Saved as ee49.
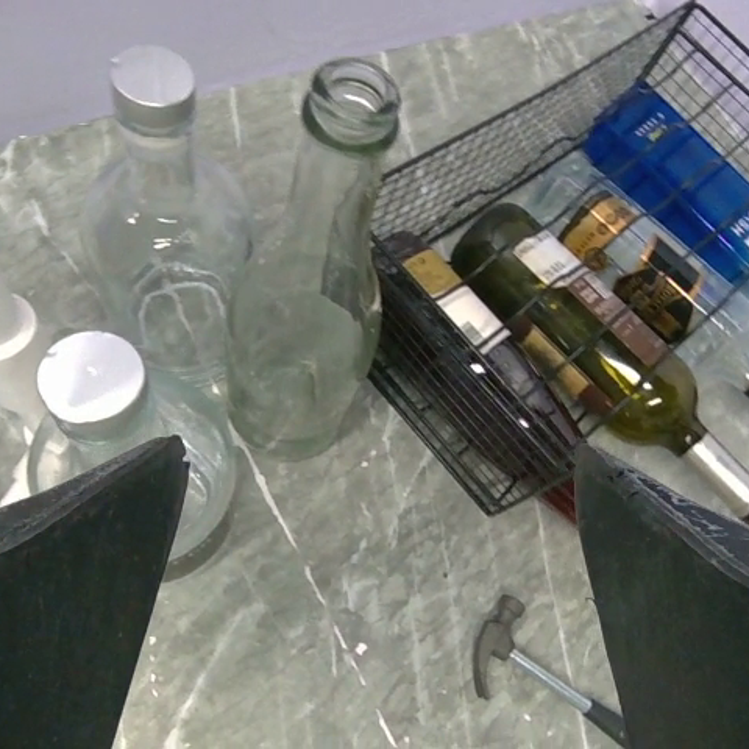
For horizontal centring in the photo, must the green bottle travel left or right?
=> left
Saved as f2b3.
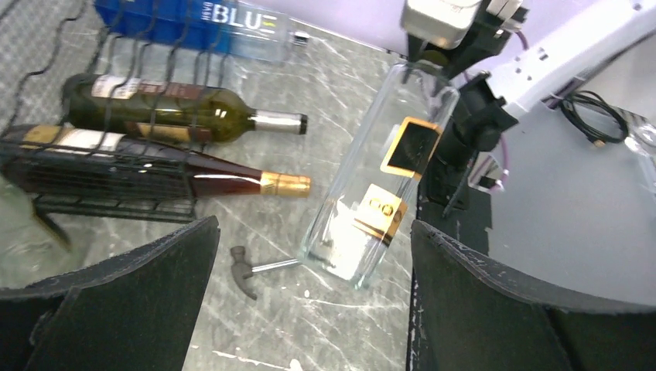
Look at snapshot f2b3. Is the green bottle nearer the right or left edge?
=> left
